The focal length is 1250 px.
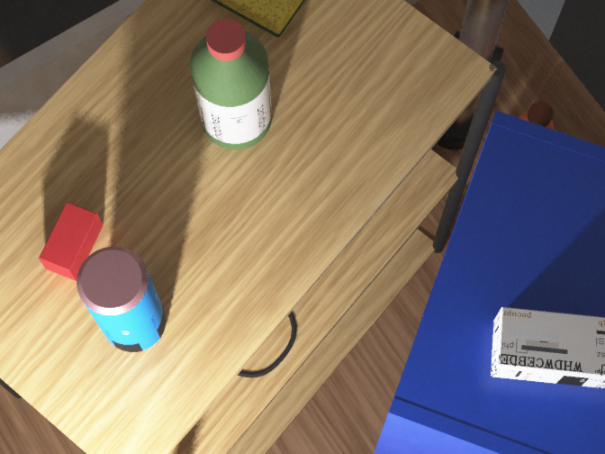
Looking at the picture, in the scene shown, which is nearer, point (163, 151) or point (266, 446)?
point (163, 151)

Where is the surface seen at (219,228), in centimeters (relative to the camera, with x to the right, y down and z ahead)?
(-7.2, 0.1, 107.6)

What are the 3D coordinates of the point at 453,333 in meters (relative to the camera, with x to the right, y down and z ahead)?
(0.114, 0.081, 0.943)

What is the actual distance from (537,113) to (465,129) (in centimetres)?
13.6

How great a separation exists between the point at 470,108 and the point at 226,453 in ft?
1.874

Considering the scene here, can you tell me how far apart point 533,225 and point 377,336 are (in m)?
0.651

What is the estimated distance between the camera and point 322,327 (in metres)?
1.321

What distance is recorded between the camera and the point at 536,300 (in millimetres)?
951

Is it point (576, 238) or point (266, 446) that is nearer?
point (576, 238)

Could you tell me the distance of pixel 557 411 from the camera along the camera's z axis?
3.034 ft

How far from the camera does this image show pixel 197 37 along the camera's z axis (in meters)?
1.133

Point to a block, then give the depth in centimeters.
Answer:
[70, 240], 103.9 centimeters

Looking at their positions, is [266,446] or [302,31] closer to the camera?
[302,31]

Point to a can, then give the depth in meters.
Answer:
[121,298], 0.918 meters

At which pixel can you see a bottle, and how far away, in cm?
(231, 86), 98.7 cm

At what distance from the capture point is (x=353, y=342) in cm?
158.7

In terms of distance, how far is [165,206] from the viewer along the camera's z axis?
42.60 inches

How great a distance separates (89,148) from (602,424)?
1.627 feet

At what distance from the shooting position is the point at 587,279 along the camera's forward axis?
956mm

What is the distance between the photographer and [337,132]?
1.103 metres
